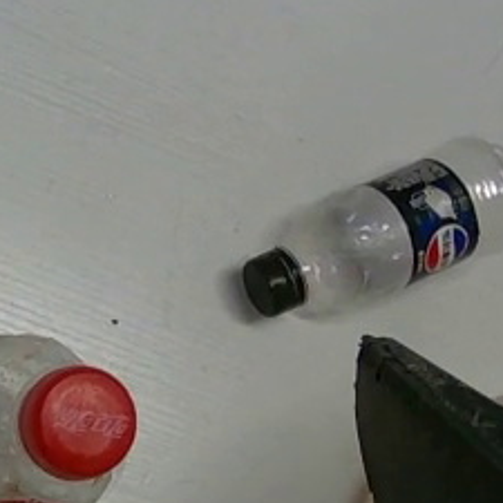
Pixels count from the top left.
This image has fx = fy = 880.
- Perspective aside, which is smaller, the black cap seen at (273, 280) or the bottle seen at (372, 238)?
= black cap
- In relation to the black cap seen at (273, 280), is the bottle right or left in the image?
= right
